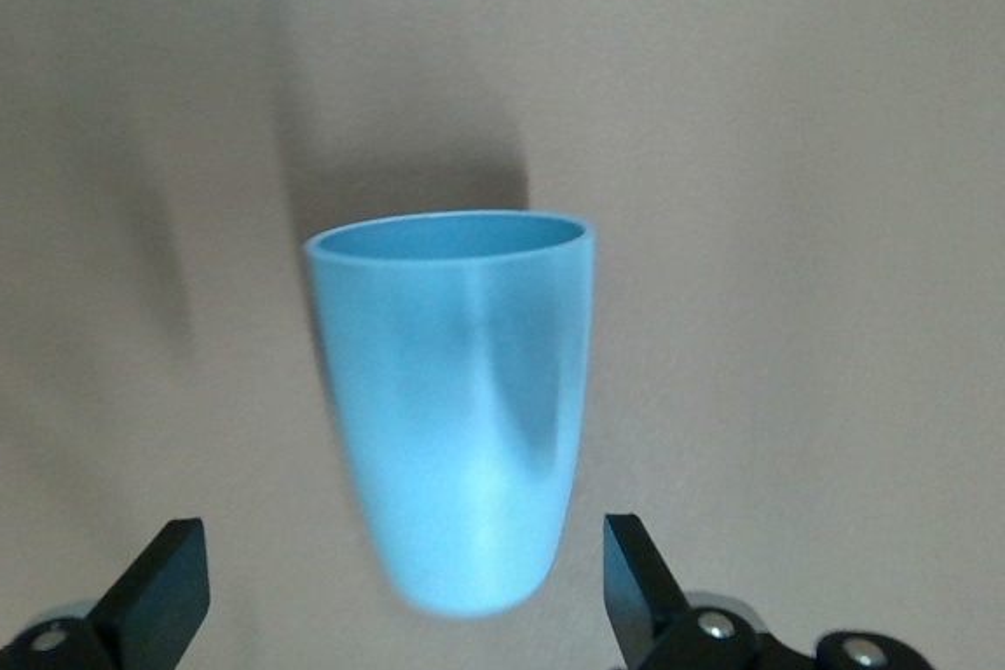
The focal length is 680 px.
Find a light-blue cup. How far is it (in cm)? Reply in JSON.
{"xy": [452, 314], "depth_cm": 15.9}
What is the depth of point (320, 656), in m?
0.23
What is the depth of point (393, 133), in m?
0.21
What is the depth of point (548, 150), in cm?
21.2
